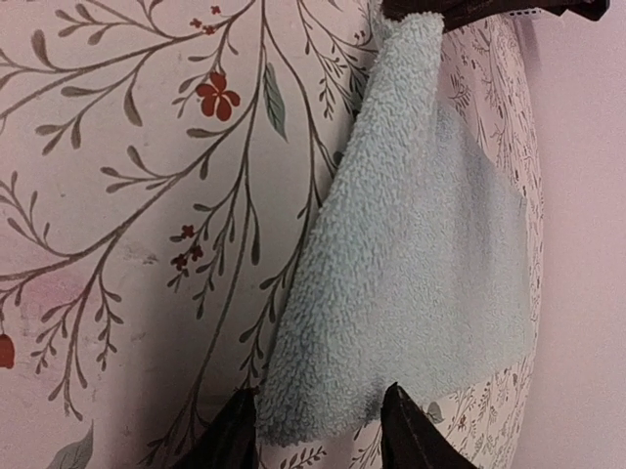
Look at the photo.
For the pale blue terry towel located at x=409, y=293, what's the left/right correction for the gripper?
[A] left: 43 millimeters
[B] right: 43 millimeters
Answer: B
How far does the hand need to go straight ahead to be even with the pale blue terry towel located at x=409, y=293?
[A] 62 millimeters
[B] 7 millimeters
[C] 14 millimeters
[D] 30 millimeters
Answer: A
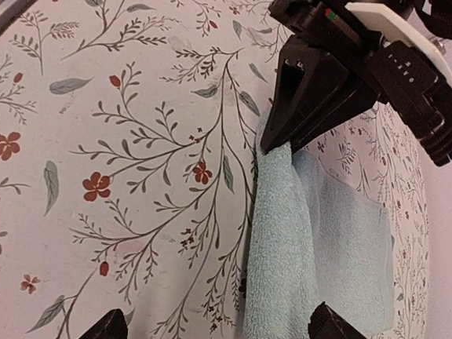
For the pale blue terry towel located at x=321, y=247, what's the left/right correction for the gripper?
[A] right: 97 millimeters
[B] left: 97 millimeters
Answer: A
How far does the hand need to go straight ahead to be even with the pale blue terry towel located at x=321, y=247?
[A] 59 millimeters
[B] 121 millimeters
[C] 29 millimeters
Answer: B
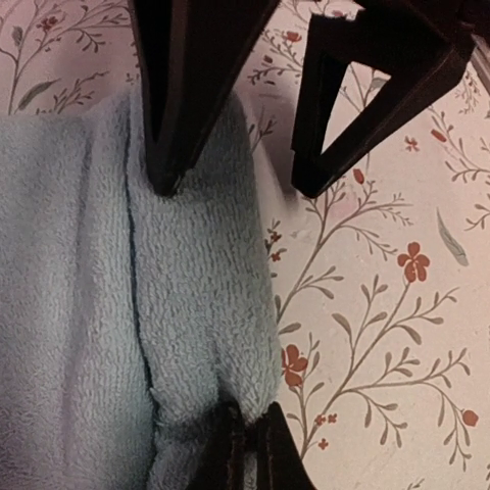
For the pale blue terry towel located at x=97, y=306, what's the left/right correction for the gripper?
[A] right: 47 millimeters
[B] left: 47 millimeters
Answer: B
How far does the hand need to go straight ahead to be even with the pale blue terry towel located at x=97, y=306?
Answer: 18 millimeters.
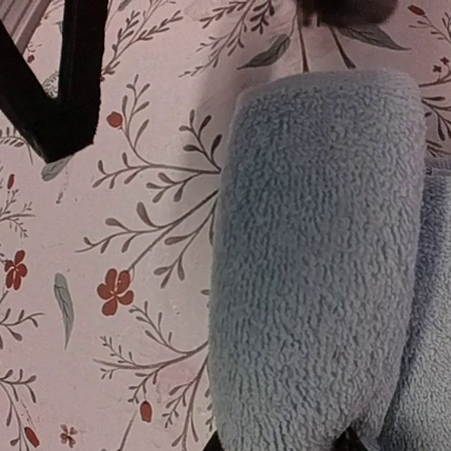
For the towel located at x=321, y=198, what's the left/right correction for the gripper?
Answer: Right: 8 millimeters.
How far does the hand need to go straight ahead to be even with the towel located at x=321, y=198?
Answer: 13 millimeters.
